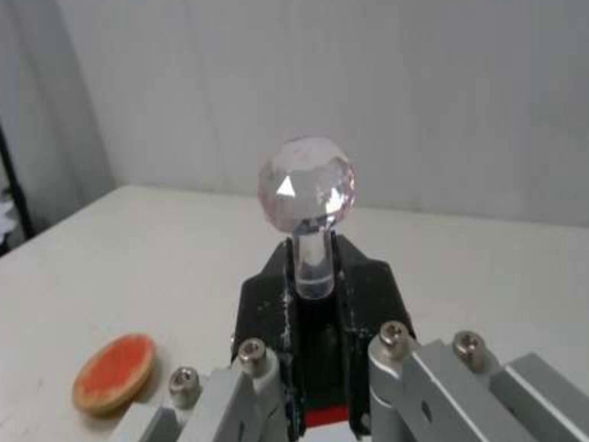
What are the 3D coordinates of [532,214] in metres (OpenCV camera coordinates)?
(0.232, -0.005, 0.357)

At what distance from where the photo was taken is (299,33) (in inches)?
16.36

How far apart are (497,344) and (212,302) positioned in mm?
267

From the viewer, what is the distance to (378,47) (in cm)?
37.4

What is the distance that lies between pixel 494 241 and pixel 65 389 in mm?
419

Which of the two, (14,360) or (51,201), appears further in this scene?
(51,201)

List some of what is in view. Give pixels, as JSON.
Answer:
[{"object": "clear ball-knobbed stamp", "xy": [307, 187]}]

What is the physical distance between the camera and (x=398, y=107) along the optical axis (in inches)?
15.22

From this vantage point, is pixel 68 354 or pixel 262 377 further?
pixel 68 354

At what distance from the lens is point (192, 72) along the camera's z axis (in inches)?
21.12

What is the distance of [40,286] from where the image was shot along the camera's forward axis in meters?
0.51

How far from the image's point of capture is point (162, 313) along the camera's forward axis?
398 millimetres

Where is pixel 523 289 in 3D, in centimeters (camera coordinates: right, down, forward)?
(19.1, 4.2, 30.6)

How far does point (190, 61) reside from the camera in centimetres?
52.9

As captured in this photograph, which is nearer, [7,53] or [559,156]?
[559,156]

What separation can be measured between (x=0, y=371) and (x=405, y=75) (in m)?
0.48

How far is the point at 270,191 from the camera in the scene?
4.13 inches

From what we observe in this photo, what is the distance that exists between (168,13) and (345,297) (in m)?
0.51
